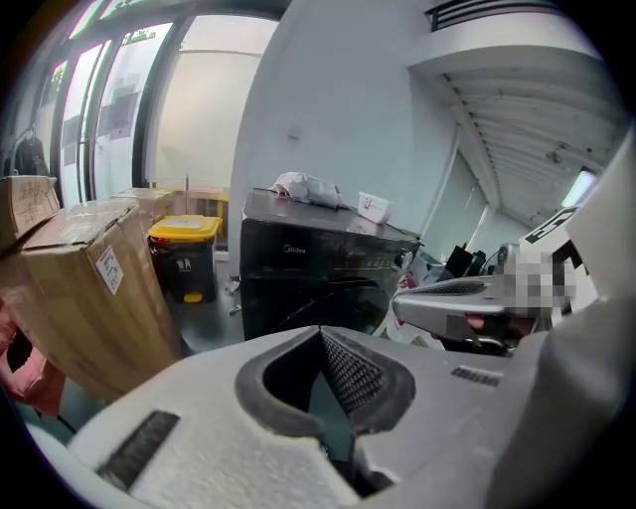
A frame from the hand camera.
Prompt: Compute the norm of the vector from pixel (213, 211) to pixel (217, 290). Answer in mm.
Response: The distance is about 842 mm.

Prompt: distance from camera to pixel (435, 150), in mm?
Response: Approximately 1312 mm.

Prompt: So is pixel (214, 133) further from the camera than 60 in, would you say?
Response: no

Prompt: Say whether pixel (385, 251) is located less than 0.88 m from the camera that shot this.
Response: yes

